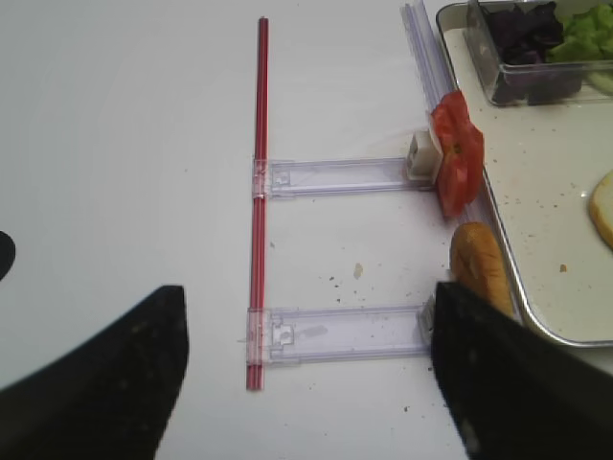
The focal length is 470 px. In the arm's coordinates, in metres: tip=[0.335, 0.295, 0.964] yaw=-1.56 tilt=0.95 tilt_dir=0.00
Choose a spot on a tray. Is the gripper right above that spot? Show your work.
Tray: at (548, 158)
Going straight down, the gripper lands at: (305, 435)
Error right in the picture ≈ 0.211 m
Error up in the picture ≈ 0.215 m
Picture right, in the arm's axes = (cos(yaw), sin(yaw)) = (cos(-1.56), sin(-1.56)) = (0.011, -1.000)
Picture up, in the arm's axes = (-sin(yaw), cos(yaw)) = (1.000, 0.011)
Move = error right × picture right + error up × picture up = 0.211 × (0.011, -1.000) + 0.215 × (1.000, 0.011) = (0.217, -0.209) m
Goal = tip + move = (0.335, 0.295) + (0.217, -0.209) = (0.552, 0.086) m
Length of the move = √(0.217² + (-0.209)²) = 0.301 m
Lined up (within 0.02 m)? 0.301 ≥ 0.02, so no
